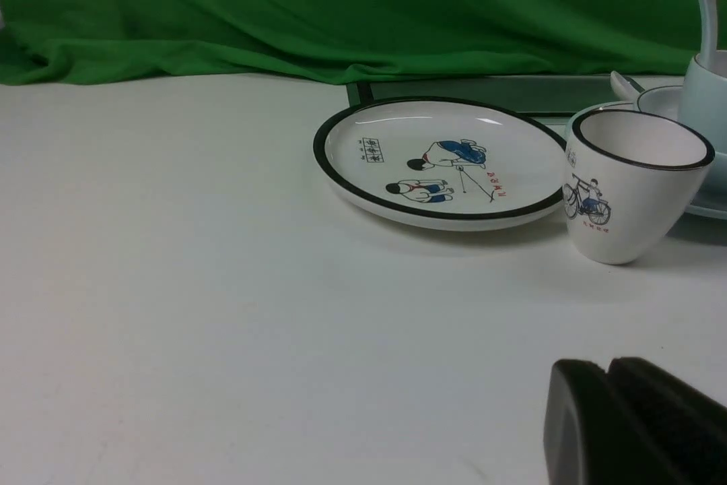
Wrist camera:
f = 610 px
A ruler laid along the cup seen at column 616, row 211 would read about 9.4cm.
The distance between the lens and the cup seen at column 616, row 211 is 33.4cm.
